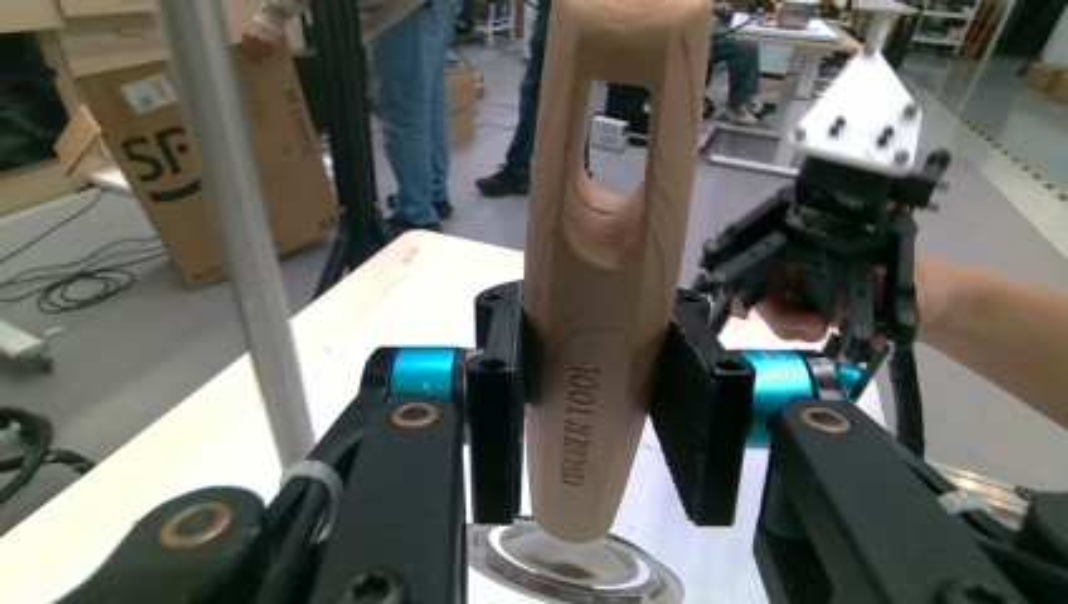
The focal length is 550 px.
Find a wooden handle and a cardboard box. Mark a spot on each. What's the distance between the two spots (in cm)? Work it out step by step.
Wooden handle: at (605, 240), depth ≈ 8.4 cm
Cardboard box: at (132, 96), depth ≈ 134.9 cm
Difference in the image plane ≈ 113.0 cm
Depth difference = 134.9 - 8.4 = 126.5 cm
Straight-line distance = √(difference in the image plane² + depth difference²) = √(113.0² + 126.5²) = 169.6 cm
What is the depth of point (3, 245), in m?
1.844
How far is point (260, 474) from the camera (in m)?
0.397
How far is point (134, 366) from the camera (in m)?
1.394
